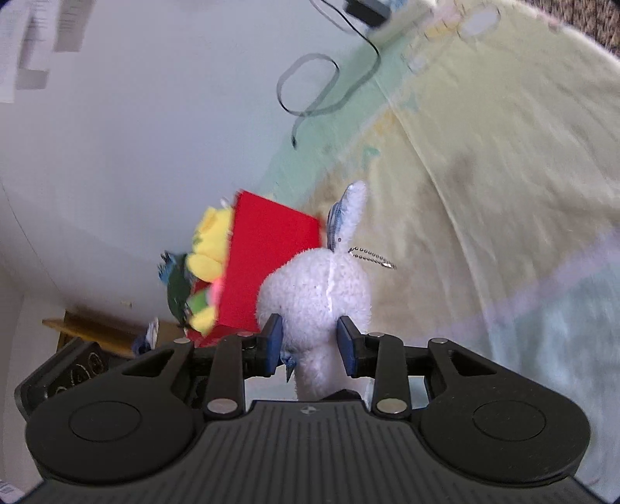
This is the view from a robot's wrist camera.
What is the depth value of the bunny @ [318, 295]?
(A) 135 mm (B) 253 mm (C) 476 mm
A
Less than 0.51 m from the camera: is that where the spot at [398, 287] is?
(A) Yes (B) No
A
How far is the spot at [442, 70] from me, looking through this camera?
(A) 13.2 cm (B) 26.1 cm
B
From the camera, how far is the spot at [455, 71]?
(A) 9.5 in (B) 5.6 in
A
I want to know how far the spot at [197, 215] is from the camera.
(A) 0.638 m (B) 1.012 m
B
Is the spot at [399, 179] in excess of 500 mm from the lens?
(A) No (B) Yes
A
